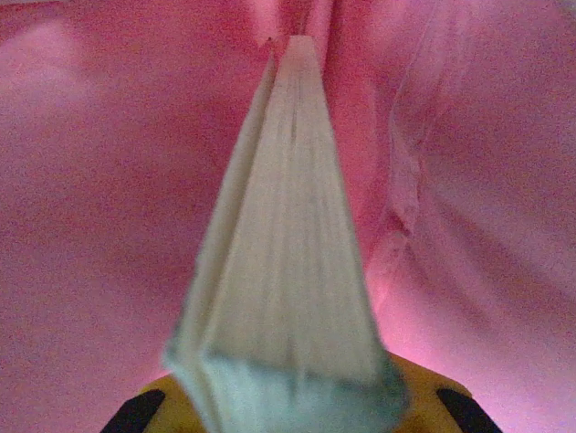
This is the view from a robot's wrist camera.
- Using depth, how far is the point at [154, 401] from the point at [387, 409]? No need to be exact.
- 0.04 m
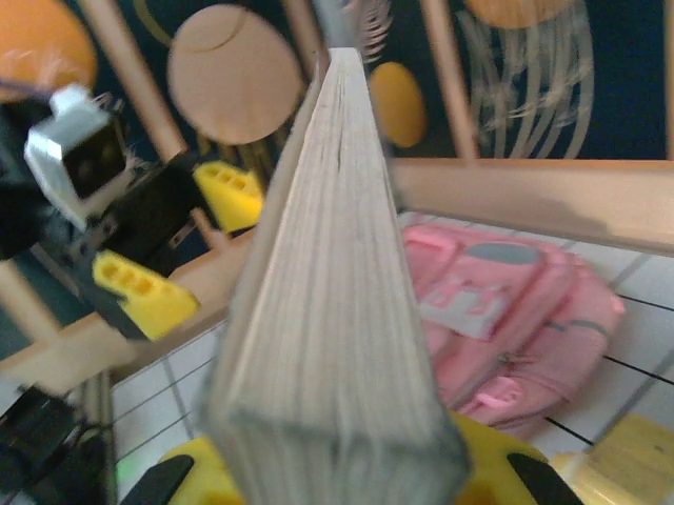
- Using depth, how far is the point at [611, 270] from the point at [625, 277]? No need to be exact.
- 0.02 m
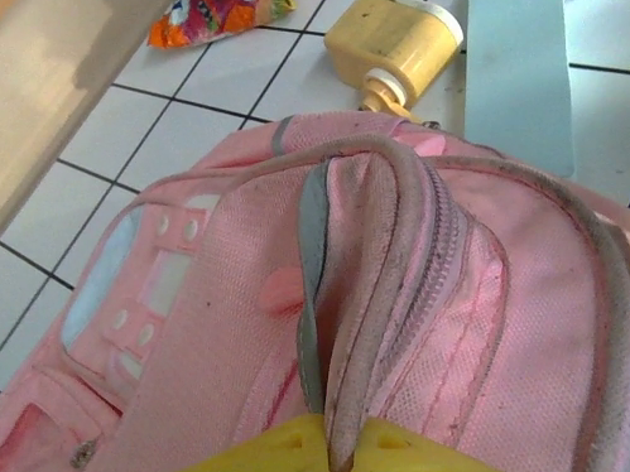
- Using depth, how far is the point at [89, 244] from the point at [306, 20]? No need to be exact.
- 0.28 m
